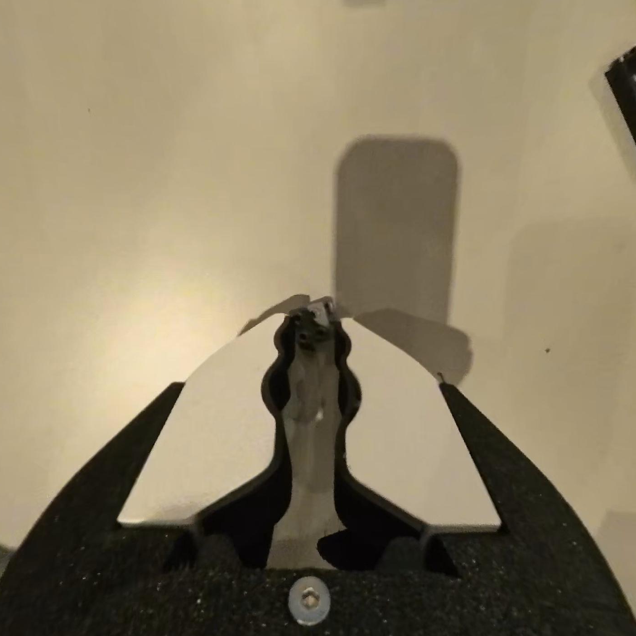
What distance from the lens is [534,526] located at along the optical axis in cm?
6.0

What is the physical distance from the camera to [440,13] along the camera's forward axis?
0.15m

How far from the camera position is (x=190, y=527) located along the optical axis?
0.192ft

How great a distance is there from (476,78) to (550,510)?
15.9 centimetres

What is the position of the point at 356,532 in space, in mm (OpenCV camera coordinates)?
(8, 45, 72)

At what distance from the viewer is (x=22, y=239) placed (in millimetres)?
140

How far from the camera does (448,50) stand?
0.15 metres

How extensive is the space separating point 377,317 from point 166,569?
0.12 m

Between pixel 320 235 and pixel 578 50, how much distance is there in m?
0.13

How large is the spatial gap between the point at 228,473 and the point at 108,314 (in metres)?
0.11

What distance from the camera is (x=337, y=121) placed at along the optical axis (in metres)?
0.15

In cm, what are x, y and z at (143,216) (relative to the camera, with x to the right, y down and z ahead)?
(-6.8, -3.8, 14.4)

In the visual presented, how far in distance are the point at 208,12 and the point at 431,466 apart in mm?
168

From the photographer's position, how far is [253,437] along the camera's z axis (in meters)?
0.08

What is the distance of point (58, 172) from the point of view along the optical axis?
0.14 m

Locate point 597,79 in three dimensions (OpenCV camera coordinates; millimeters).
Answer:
(113, -96, 160)

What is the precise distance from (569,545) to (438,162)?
14.0cm

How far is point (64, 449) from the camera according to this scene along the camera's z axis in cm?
14.7
